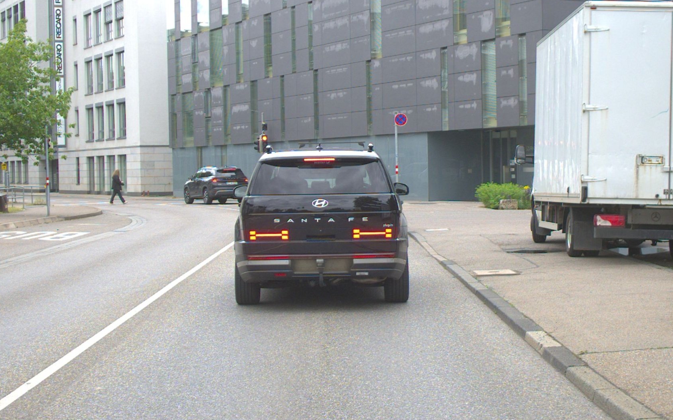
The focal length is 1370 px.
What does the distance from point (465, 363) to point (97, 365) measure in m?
2.86

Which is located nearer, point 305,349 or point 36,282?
point 305,349

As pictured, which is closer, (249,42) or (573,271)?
(573,271)

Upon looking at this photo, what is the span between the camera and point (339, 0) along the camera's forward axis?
6250cm

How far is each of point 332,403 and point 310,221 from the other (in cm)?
499

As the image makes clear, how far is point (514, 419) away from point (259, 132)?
6412 cm

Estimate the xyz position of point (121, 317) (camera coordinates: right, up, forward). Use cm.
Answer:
(-222, -111, 1416)

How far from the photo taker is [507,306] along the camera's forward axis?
1391 centimetres

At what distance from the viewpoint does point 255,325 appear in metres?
13.3

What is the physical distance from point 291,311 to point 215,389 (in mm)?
4783

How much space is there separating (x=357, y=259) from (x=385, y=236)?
1.24 feet

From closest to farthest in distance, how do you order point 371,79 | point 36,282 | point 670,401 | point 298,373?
point 670,401, point 298,373, point 36,282, point 371,79

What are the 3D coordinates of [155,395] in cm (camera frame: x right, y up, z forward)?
(-124, -127, 942)

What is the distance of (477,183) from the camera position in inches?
2176

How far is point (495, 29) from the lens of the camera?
50273 millimetres

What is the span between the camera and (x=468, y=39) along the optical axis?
52479mm

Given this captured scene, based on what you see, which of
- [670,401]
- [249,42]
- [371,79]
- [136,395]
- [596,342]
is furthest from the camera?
[249,42]

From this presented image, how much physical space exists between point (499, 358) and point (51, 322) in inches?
208

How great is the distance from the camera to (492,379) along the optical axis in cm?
982

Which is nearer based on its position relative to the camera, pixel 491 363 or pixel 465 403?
pixel 465 403

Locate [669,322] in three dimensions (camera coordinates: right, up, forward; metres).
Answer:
(2.90, -0.98, 11.96)

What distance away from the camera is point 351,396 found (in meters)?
9.23

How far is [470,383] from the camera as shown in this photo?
968 centimetres
